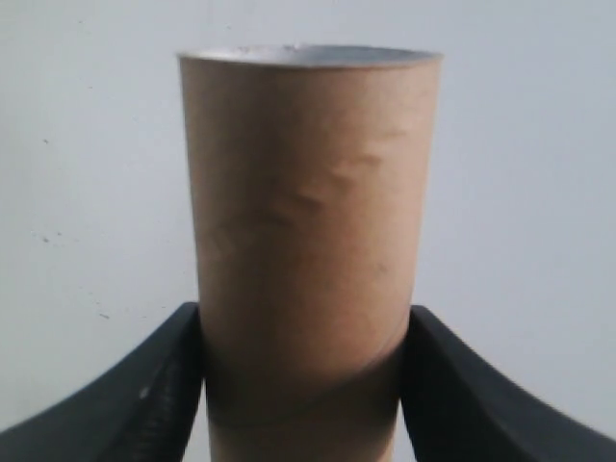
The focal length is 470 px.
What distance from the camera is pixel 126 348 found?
0.625 meters

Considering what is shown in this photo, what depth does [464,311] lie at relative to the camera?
0.494 meters

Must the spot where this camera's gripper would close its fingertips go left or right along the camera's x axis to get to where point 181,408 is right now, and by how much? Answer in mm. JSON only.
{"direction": "left", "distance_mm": 25}

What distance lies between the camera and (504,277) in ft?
1.560

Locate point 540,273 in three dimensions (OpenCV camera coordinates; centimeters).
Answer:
(22.8, 6.1, 46.7)

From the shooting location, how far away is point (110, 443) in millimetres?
61

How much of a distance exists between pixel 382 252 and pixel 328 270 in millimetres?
11

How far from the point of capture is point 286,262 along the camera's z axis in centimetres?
8.3

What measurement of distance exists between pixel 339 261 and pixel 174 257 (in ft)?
1.607

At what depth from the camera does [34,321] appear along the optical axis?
25.50 inches

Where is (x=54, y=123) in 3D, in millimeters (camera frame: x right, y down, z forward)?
(-281, -98, 533)

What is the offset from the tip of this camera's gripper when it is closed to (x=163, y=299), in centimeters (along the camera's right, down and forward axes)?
(-17.2, 7.4, 45.2)

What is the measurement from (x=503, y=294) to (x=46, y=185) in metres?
0.518

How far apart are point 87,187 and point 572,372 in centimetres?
55.4

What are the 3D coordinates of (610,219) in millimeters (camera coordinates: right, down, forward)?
(282, 8, 444)

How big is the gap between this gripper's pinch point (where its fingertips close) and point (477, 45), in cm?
39.2

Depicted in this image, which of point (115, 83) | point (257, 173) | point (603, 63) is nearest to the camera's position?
point (257, 173)

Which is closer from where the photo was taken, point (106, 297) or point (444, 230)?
point (444, 230)

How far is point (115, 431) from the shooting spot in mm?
65

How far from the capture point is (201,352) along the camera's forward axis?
10.9cm

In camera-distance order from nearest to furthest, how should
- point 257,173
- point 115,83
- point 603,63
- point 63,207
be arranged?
point 257,173 < point 603,63 < point 115,83 < point 63,207

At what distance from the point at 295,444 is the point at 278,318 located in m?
0.032

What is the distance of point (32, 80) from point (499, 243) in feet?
1.707

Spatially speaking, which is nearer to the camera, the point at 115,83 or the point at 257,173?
the point at 257,173

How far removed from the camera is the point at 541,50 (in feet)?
1.386

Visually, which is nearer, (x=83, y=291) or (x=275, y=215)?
(x=275, y=215)

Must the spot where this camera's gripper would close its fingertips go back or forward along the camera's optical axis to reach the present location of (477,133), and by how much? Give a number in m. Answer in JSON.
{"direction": "forward", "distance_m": 0.326}
